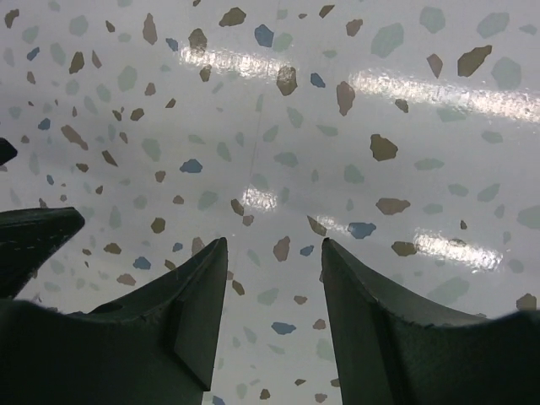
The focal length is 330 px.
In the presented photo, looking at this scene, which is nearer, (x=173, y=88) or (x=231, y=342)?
(x=173, y=88)

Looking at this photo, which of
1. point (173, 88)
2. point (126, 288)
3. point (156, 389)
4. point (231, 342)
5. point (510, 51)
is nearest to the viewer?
point (156, 389)

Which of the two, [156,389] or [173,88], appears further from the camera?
[173,88]

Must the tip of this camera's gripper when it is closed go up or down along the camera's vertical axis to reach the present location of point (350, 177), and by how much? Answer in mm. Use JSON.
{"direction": "up", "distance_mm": 38}

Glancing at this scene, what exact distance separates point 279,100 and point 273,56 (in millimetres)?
29

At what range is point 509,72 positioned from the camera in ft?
0.607

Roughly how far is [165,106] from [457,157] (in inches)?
8.13

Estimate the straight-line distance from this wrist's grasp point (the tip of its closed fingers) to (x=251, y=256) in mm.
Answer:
112

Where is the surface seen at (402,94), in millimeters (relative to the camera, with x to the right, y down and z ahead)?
(77, -70, 203)

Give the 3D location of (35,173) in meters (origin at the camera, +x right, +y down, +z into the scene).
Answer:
(-0.224, -0.032, 0.304)

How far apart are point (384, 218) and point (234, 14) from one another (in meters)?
0.171

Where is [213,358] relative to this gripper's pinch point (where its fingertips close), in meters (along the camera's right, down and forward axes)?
(-0.021, 0.035, -0.033)

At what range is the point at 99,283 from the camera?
1.019 ft

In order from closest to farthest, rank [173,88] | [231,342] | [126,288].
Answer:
[173,88], [231,342], [126,288]

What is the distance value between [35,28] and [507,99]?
351mm

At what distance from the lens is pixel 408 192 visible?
21.5 cm

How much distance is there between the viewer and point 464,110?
196 mm

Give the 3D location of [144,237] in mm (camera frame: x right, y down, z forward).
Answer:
(-113, 25, 283)

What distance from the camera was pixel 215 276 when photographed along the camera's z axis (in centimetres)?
11.9

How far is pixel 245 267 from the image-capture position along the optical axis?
0.262 meters

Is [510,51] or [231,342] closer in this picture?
[510,51]

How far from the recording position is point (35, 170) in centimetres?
30.3

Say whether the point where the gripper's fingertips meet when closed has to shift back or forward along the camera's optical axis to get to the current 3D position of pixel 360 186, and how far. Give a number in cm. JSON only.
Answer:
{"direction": "forward", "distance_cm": 7.3}

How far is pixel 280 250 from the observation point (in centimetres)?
25.0

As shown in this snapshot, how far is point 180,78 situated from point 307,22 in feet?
0.326

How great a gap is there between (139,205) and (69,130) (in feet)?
0.295

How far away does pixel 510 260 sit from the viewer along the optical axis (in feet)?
0.676
